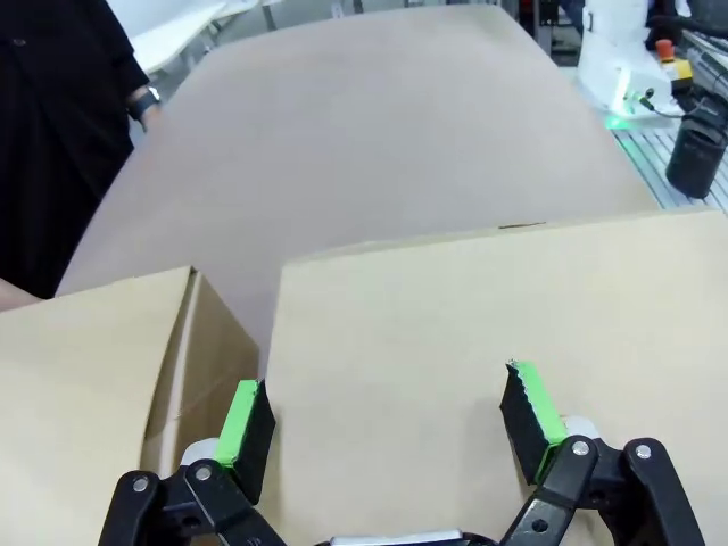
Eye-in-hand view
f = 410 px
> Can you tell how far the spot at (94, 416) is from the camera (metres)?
Around 0.157 m
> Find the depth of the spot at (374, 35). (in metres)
Around 0.610 m
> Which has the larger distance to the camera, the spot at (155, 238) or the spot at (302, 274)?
The spot at (155, 238)
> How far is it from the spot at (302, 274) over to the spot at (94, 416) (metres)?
Around 0.124 m
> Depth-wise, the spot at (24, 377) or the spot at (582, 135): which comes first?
The spot at (24, 377)
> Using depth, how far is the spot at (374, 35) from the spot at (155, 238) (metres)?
Around 0.491 m
